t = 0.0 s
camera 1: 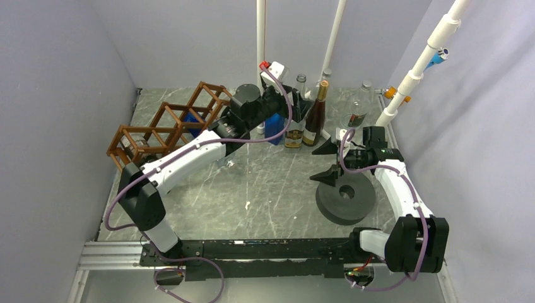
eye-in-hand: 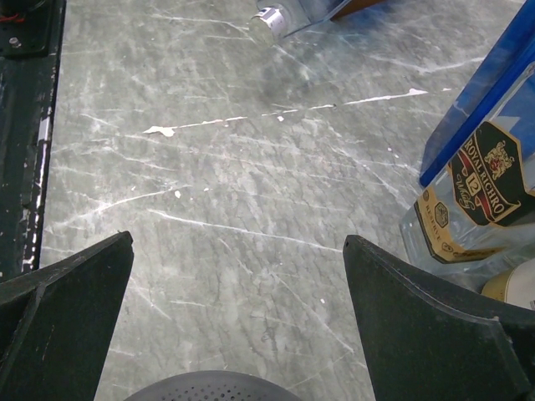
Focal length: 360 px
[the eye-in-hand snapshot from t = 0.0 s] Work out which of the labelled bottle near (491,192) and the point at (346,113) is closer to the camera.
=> labelled bottle near (491,192)
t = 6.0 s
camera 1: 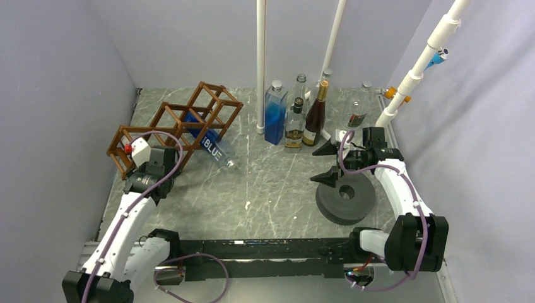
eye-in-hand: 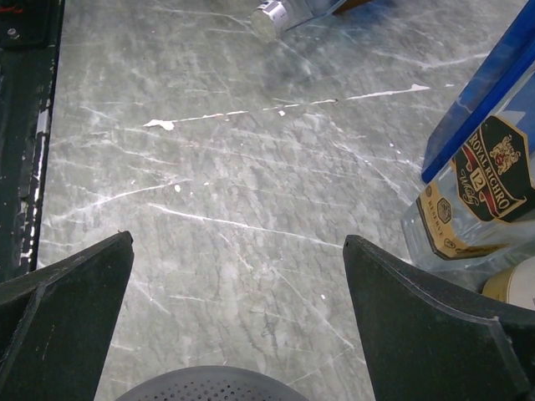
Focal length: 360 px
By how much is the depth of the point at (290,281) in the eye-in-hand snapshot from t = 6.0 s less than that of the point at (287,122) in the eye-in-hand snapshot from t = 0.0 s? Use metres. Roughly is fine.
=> 0.08
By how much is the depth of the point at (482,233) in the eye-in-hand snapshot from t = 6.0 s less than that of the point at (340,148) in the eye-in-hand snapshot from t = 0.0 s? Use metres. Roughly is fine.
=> 0.15
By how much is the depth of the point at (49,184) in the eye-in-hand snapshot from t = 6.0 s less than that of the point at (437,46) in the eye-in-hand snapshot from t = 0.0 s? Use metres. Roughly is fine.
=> 0.11
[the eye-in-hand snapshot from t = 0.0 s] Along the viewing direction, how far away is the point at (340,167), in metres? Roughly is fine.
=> 0.38
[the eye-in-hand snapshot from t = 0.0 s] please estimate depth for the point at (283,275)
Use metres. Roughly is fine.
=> 0.33
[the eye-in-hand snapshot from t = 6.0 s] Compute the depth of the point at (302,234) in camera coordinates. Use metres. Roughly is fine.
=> 0.34
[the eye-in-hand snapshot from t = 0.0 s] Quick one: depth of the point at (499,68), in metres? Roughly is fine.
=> 0.26
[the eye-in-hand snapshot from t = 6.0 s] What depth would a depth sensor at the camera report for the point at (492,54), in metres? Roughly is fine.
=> 0.29
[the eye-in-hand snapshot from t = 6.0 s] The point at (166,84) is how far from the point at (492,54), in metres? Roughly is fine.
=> 0.32
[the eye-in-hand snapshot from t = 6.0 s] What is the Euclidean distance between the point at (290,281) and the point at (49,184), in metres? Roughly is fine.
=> 0.26
